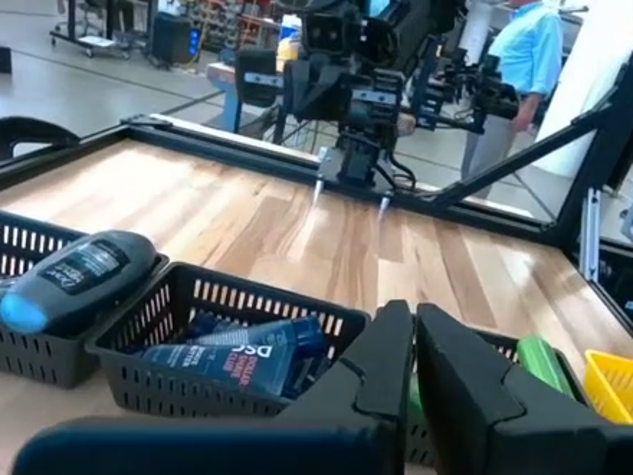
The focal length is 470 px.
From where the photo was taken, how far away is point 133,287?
32.5 cm

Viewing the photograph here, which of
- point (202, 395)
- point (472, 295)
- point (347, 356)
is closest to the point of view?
point (347, 356)

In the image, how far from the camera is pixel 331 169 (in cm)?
80.4

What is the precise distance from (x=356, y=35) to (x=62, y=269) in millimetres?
389

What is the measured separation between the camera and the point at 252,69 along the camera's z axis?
0.535m

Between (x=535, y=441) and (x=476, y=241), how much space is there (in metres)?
0.713

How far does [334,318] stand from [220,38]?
4.918 m

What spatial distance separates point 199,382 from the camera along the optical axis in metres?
0.269

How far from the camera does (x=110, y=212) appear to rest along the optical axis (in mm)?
548

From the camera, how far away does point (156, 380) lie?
0.903 ft

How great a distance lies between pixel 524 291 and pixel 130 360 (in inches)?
19.43

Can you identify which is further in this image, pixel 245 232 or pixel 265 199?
pixel 265 199

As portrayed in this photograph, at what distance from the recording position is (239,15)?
181.63 inches

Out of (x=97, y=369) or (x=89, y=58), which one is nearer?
(x=97, y=369)

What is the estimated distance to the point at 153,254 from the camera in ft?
1.187

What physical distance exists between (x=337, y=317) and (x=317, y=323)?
2.9 cm

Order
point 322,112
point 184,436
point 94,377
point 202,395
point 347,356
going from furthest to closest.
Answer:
point 322,112 > point 94,377 > point 202,395 > point 347,356 > point 184,436

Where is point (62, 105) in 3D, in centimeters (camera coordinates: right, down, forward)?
(-186.5, -97.2, 369.8)

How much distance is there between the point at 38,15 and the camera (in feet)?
17.883

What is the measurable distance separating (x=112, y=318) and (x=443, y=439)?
0.863 feet

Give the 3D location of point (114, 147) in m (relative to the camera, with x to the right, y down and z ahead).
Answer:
(-0.302, -0.135, 0.744)

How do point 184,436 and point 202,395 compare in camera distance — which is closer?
point 184,436

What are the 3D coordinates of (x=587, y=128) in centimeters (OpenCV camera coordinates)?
(42.1, -17.0, 68.4)
